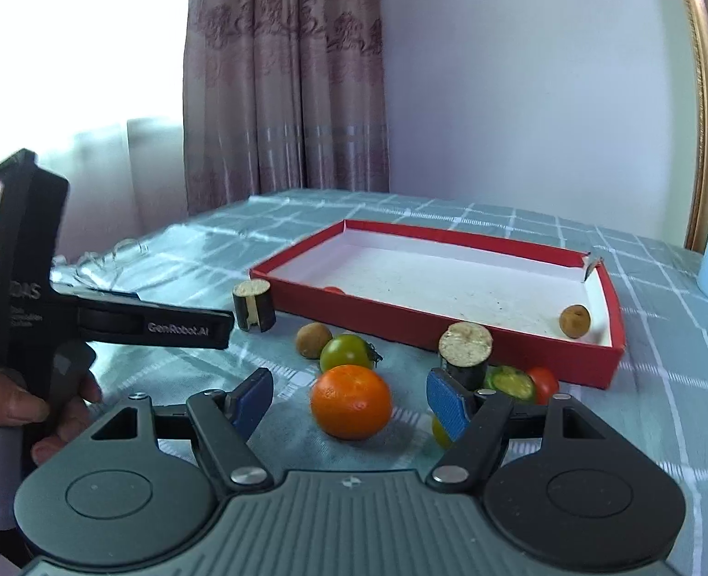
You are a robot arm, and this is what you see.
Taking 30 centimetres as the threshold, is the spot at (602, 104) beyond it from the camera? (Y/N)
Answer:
Y
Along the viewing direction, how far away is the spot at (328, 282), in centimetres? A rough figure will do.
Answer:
approximately 35 centimetres
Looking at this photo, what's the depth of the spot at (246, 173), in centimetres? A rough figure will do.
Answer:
approximately 102 centimetres
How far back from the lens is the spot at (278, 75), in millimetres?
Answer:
approximately 920 millimetres
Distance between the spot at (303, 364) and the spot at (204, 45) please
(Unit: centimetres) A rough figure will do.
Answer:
approximately 104 centimetres
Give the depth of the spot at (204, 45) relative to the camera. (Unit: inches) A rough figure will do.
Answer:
approximately 30 inches
